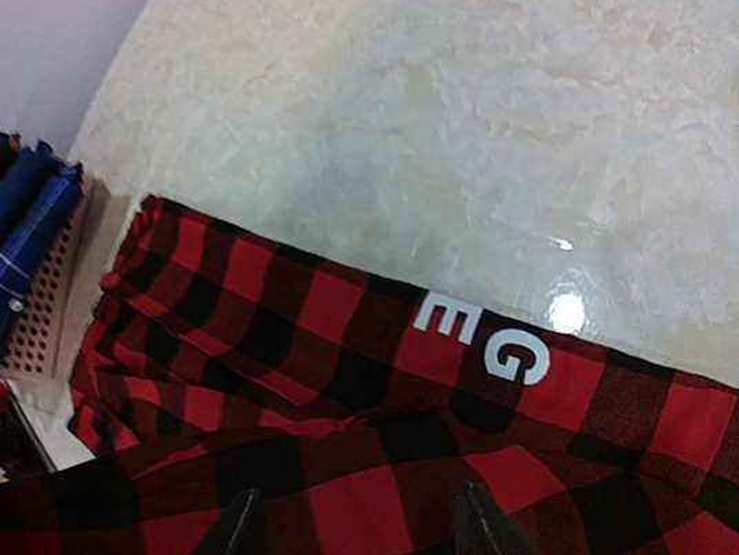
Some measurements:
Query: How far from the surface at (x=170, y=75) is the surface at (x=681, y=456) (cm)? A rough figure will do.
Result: 60 cm
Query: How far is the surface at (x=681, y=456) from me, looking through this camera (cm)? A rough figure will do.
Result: 18 cm
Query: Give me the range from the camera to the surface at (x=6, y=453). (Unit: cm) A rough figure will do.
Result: 46 cm
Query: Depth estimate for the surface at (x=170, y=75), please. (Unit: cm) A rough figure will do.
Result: 50 cm
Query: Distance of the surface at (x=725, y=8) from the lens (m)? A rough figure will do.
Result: 0.22 m
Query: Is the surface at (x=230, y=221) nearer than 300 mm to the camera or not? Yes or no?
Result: No
